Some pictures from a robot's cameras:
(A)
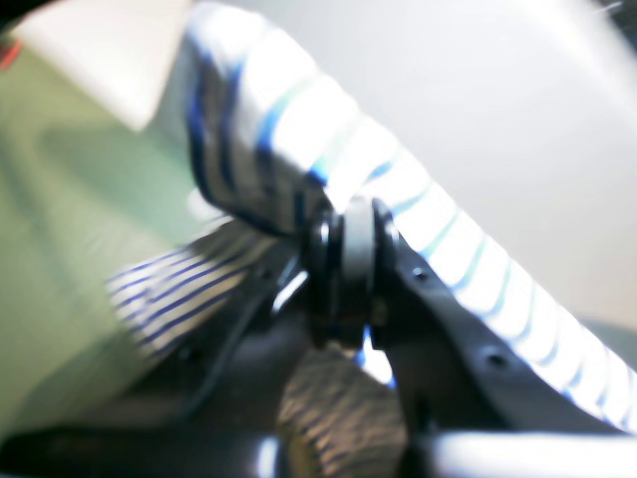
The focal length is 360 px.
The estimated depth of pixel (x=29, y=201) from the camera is 42.9 cm.
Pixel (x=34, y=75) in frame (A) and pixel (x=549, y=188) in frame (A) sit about 64.6 cm from each other.
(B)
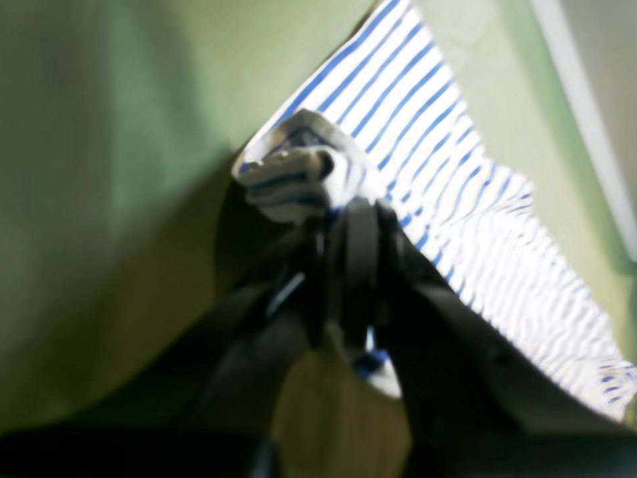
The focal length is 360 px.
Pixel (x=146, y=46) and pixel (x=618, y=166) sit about 64.3 cm from each other.
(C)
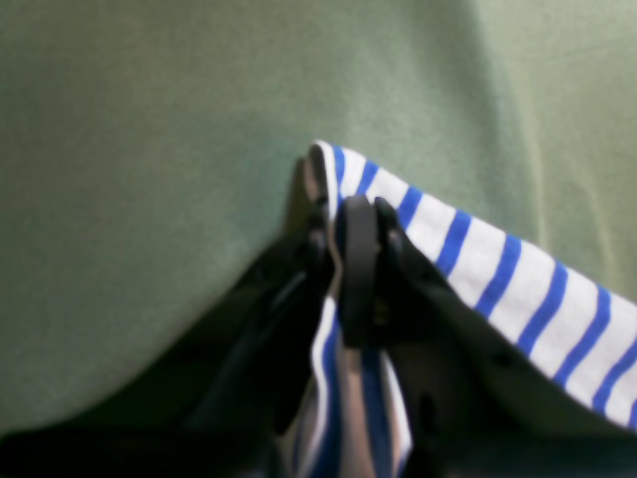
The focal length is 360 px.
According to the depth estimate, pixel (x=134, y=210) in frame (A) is 48.5 cm from the camera.
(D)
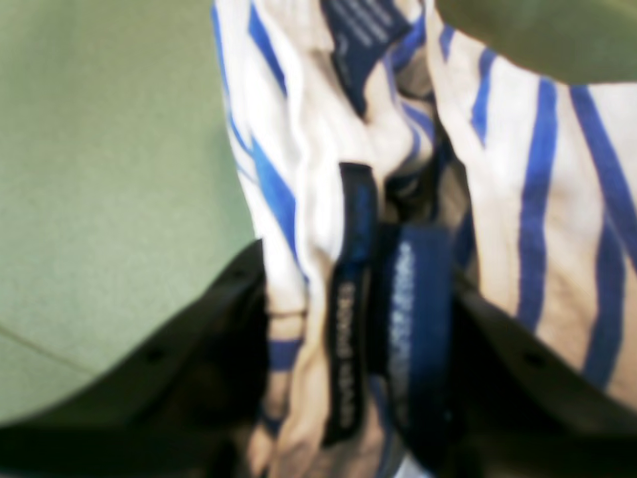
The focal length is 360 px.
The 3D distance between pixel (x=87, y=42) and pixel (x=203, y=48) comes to 4.9 cm.
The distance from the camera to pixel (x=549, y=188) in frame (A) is 35.8 cm.
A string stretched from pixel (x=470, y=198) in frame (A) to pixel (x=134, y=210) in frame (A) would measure 41.8 cm.
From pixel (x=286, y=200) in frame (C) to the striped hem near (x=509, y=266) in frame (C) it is 8.0 cm.
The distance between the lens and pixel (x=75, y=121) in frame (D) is 15.7 cm.
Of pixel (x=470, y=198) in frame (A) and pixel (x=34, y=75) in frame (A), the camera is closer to pixel (x=470, y=198) in frame (A).
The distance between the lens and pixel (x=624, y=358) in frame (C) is 12.6 cm.
